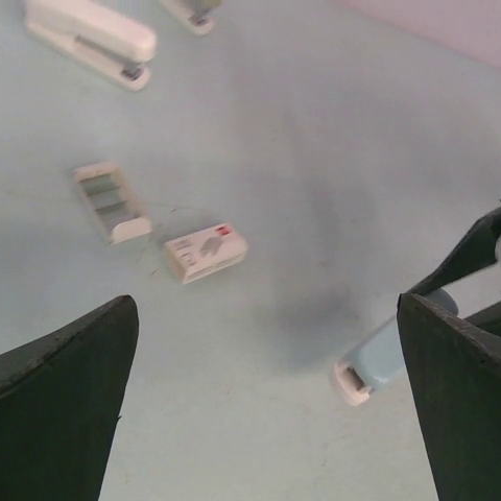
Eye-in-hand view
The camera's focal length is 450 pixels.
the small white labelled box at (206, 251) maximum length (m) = 0.058
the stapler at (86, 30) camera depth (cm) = 35.4
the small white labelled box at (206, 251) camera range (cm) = 32.0
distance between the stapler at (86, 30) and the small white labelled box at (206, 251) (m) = 0.205
